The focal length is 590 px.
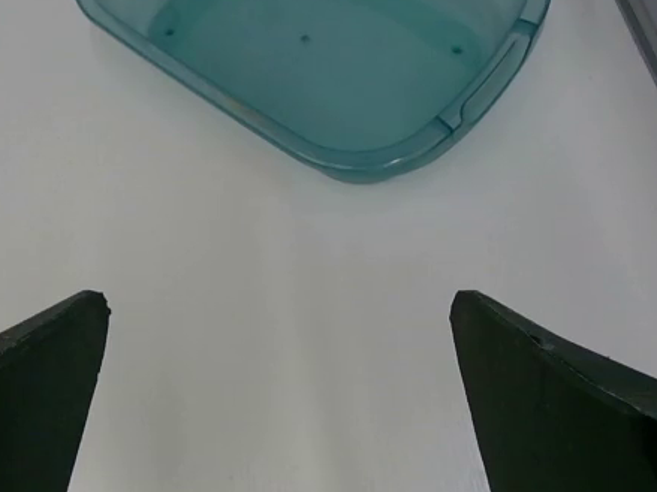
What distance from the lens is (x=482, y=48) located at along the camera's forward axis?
1.630ft

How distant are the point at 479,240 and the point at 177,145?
0.261 metres

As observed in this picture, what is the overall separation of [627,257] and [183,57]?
40.5cm

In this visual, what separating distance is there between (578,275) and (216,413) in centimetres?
27.3

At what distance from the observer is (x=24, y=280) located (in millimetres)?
464

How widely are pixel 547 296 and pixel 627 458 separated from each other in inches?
14.25

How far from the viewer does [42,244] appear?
473 mm

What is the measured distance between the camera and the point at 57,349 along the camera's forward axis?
115 millimetres

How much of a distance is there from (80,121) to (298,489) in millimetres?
364

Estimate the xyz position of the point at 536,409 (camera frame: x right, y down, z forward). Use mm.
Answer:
(36, 28, 104)

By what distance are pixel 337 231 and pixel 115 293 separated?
18.0 centimetres

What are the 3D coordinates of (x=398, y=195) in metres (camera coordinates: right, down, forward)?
(0.054, -0.040, 0.459)

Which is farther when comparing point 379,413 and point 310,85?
point 310,85

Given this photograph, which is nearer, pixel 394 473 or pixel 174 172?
pixel 394 473

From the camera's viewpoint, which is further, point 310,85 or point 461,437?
point 310,85

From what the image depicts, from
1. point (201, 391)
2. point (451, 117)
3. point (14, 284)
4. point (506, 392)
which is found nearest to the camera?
point (506, 392)

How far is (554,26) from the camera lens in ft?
1.650

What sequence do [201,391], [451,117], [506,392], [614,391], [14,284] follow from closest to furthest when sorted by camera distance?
1. [614,391]
2. [506,392]
3. [451,117]
4. [201,391]
5. [14,284]

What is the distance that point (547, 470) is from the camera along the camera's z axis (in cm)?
10.1

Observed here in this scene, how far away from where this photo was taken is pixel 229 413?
412 mm

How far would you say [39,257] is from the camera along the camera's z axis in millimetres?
470

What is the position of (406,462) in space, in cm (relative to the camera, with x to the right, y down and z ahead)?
(5.0, 14.1, 39.1)

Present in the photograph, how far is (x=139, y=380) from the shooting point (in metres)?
0.426
